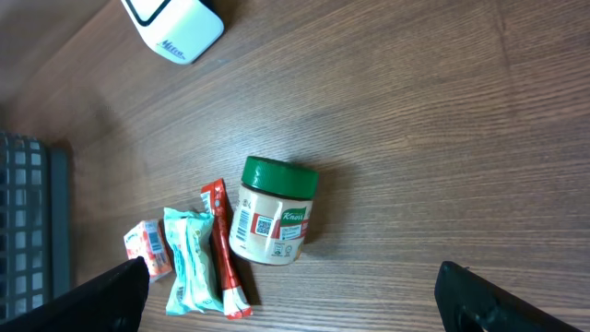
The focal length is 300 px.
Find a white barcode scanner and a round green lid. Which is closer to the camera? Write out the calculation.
White barcode scanner: pixel (179, 26), depth ≈ 34.1 cm
Round green lid: pixel (283, 179), depth ≈ 23.9 cm
Compare the depths: 23.9 < 34.1
Closer to the camera: round green lid
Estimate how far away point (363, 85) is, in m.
0.270
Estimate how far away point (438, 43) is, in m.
0.239
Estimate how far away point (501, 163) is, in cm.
21.2
